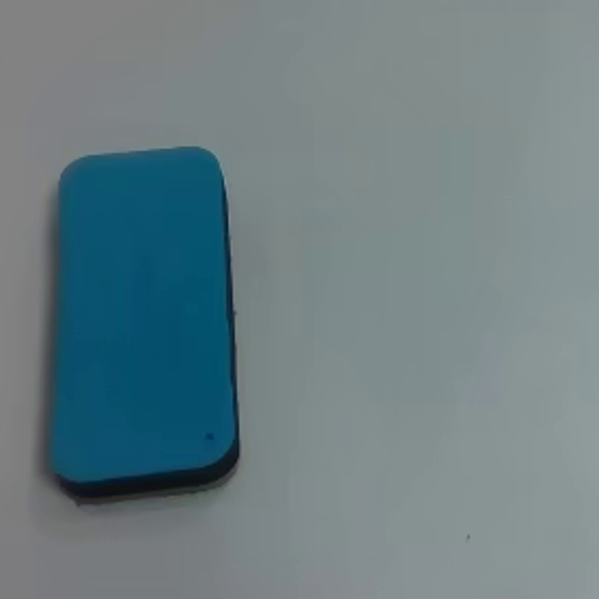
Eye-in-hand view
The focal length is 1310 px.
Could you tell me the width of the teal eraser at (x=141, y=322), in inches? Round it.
The teal eraser at (x=141, y=322): about 2 inches.
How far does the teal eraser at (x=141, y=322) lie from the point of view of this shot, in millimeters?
Its depth is about 382 millimeters.
